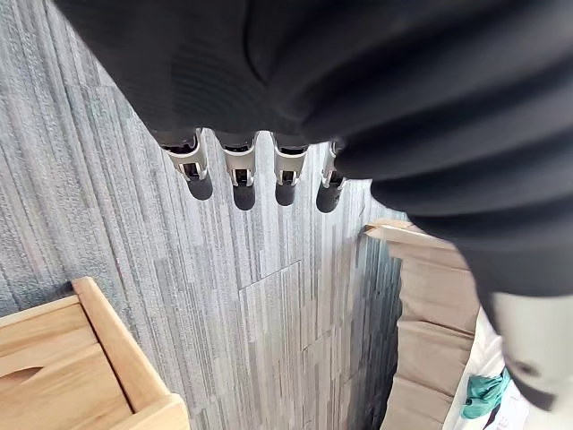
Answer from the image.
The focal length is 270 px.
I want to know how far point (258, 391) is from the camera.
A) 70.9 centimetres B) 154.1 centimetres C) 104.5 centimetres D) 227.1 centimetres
C)
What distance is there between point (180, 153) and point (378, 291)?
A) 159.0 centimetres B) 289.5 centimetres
A)
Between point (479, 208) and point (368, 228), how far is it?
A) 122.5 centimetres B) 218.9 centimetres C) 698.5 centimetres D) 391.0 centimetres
A)
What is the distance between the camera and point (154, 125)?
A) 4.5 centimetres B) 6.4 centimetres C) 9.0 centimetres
C)
